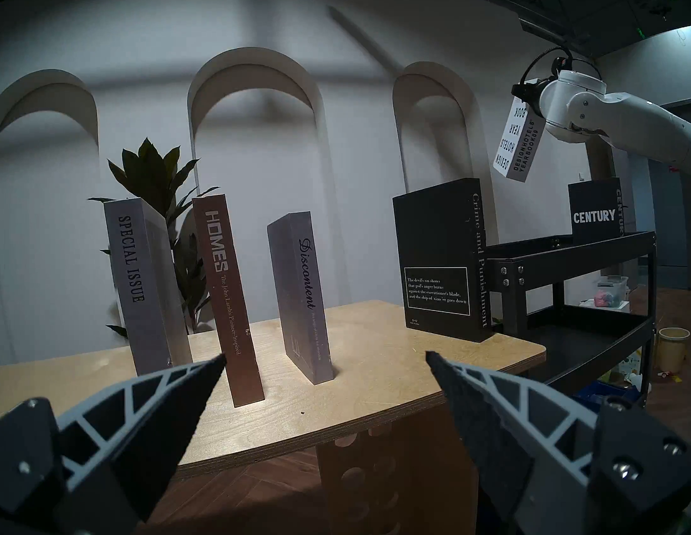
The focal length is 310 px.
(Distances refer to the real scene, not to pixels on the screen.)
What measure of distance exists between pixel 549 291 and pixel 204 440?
118.07 inches

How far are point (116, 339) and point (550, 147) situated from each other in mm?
3618

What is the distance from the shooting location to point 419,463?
0.661 m

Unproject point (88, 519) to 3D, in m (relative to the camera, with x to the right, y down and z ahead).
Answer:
(-0.055, 0.054, 0.047)

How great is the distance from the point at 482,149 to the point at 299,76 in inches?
57.55

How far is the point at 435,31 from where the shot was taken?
2.162 metres

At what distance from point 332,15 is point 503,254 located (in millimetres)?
1948

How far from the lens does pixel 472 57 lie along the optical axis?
90.18 inches

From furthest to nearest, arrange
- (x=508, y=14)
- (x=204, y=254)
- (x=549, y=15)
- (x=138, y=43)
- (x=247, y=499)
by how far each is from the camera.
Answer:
1. (x=549, y=15)
2. (x=508, y=14)
3. (x=138, y=43)
4. (x=247, y=499)
5. (x=204, y=254)

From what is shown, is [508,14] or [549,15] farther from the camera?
[549,15]

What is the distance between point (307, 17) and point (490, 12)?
1797mm

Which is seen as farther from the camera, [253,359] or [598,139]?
[598,139]

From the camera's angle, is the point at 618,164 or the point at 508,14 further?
the point at 618,164

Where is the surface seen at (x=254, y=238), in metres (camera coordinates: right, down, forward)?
(-0.565, -0.187, 1.887)

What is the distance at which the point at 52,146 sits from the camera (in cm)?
142.6

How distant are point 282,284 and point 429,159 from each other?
2.175 m

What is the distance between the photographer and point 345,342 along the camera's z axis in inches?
23.08

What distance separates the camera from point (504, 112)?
2390 millimetres

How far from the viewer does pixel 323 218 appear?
203.6cm

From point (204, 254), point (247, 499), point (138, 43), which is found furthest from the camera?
point (138, 43)

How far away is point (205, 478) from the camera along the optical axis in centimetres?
121.6

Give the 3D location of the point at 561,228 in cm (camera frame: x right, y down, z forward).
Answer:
(194.4, -35.9, 263.4)

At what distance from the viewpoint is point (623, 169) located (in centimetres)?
306.7
